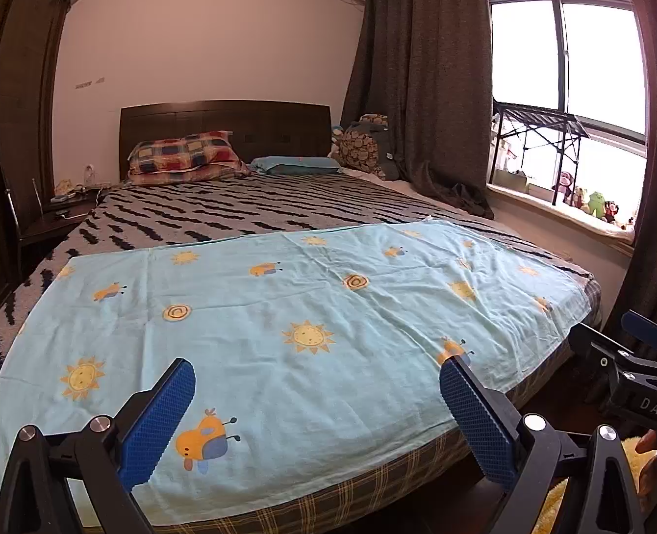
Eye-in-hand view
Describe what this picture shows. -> A bedroom with a light-blue printed sheet spread over a striped bed, pillows by a dark headboard, a bright window on the right, and black gripper jaws with blue pads in the foreground.
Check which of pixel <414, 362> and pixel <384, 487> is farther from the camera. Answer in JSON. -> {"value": "pixel <414, 362>"}
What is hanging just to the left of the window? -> A dark curtain
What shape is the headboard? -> The headboard is roughly rectangular, with a slightly curved top edge.
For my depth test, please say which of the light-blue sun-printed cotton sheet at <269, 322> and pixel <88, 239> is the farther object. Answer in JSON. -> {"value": "pixel <88, 239>"}
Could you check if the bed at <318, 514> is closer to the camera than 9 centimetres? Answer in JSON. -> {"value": false}
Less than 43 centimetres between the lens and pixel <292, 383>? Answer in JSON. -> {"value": true}
